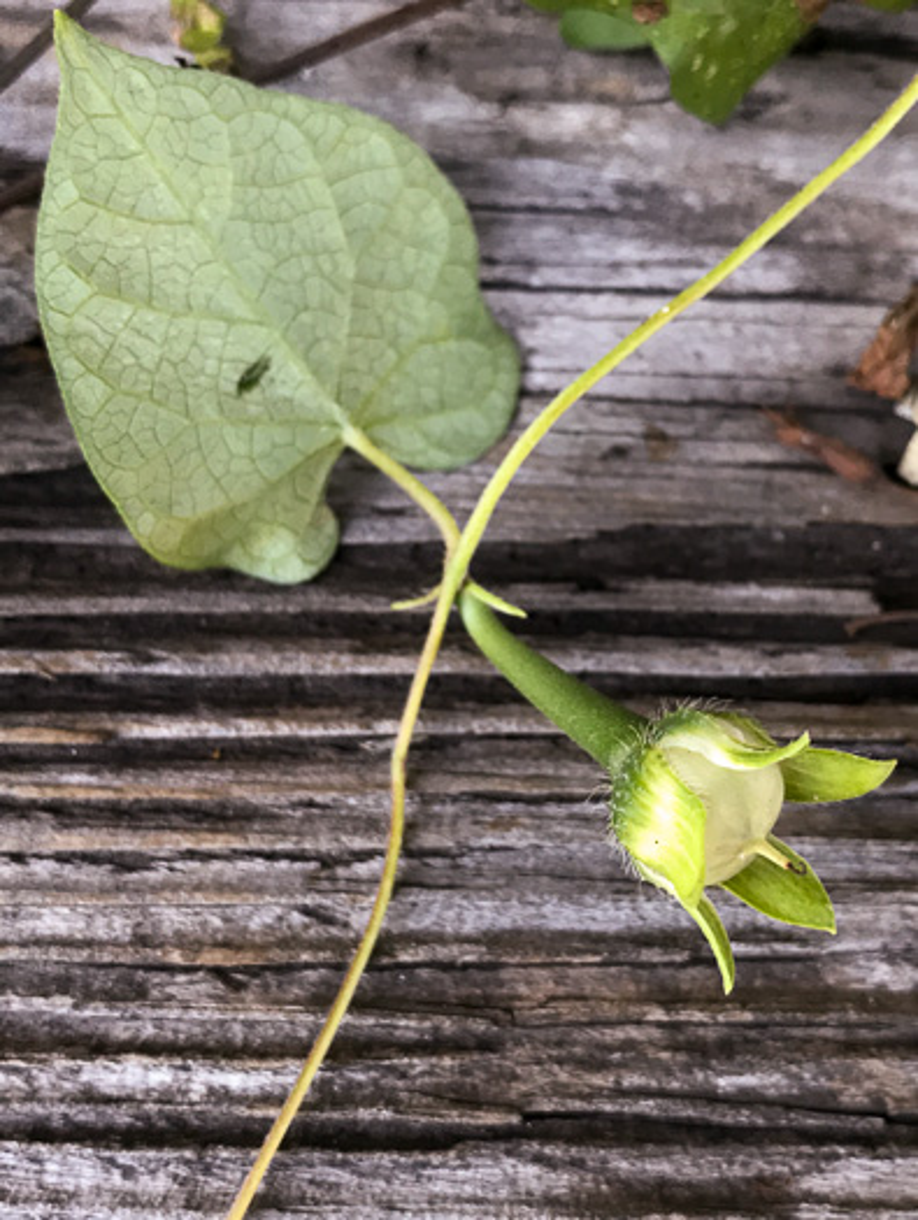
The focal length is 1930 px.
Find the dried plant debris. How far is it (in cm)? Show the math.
Location: (823, 449)
Edge pixels: (765, 414), (879, 477)
Size in pixels = sqrt((879 - 765)^2 + (477 - 414)^2) = 130 px
Physical size ≈ 1.3 cm
Depth = focal length * physical size / size in pixels = 1930 * 1.3 / 130 = 19.3 cm
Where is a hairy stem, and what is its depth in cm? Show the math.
Location: (551, 689)
Edge pixels: (459, 600), (626, 751)
Size in pixels = sqrt((626 - 459)^2 + (751 - 600)^2) = 225 px
Physical size ≈ 2.0 cm
Depth = focal length * physical size / size in pixels = 1930 * 2.0 / 225 = 17.2 cm
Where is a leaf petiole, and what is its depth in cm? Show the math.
Location: (405, 484)
Edge pixels: (347, 426), (459, 537)
Size in pixels = sqrt((459 - 347)^2 + (537 - 426)^2) = 158 px
Physical size ≈ 1.5 cm
Depth = focal length * physical size / size in pixels = 1930 * 1.5 / 158 = 18.3 cm
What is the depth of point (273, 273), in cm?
18.3
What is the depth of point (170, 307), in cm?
17.9
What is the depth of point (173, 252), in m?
0.178
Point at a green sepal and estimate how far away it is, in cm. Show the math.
Location: (658, 823)
Edge pixels: (630, 754), (693, 905)
Size in pixels = sqrt((693 - 630)^2 + (905 - 754)^2) = 164 px
Physical size ≈ 1.4 cm
Depth = focal length * physical size / size in pixels = 1930 * 1.4 / 164 = 16.5 cm
